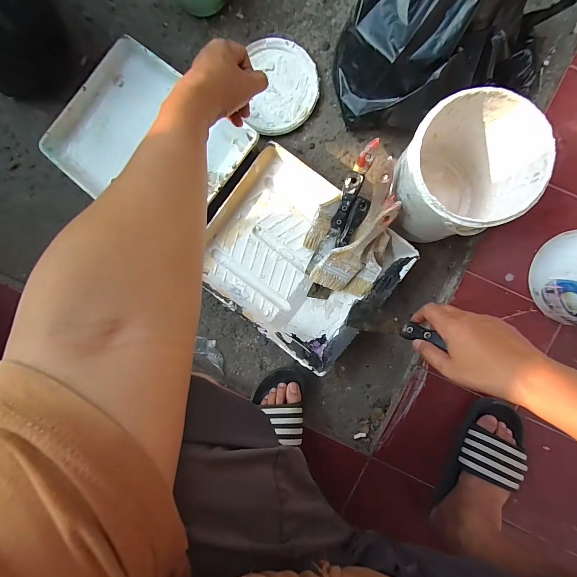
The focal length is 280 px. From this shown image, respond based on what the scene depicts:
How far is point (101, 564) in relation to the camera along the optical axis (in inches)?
4.55

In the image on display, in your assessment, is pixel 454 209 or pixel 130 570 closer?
pixel 130 570

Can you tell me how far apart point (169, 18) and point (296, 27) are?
0.257m

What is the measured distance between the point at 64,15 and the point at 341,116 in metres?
0.608

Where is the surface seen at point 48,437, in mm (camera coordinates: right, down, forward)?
(-100, 62, 118)

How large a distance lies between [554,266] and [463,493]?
41.8 centimetres

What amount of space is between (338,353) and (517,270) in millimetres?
368

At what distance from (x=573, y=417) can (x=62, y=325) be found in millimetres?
363

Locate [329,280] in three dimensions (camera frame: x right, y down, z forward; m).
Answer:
(0.078, -0.014, 0.534)

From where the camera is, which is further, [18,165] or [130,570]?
[18,165]

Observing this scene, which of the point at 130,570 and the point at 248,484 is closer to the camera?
the point at 130,570

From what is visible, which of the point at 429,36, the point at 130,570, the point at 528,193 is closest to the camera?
the point at 130,570

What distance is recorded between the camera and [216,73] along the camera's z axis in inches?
11.17

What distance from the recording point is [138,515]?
0.130 meters

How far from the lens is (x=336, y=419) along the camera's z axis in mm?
595

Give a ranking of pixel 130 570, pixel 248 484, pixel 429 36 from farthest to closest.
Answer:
pixel 429 36 > pixel 248 484 > pixel 130 570

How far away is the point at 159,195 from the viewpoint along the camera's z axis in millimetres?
198

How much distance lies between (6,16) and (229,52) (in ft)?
1.426

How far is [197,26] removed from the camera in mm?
573

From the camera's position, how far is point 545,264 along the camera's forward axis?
493 millimetres

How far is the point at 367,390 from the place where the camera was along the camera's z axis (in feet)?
1.936

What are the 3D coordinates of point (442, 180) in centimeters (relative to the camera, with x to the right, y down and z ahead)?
(30.8, -21.5, 56.4)

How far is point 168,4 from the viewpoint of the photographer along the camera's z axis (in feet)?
1.842
